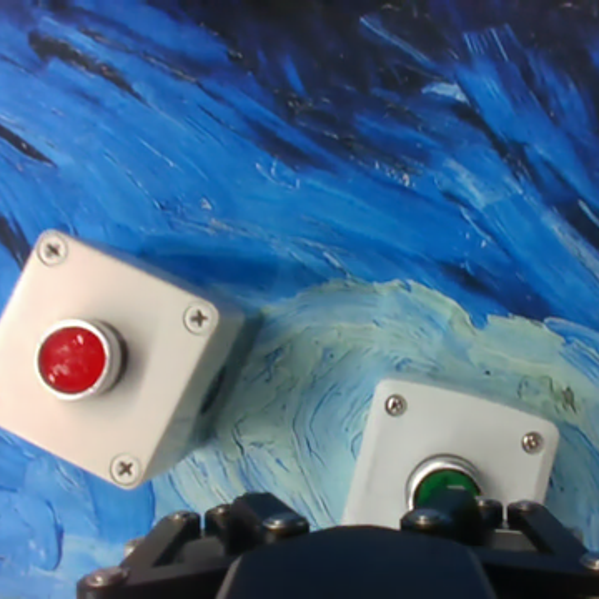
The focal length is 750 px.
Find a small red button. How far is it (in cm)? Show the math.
Position in the image: (72, 356)
Edges: (39, 360), (107, 360)
Span in pixels = 107 − 39 = 68 px
Actual span ≈ 2.4 cm
Depth = focal length × actual span ÷ span in pixels = 750 × 2.4 ÷ 68 = 26.5 cm
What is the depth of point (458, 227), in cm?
35.2
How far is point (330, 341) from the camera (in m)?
0.35
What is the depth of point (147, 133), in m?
0.36
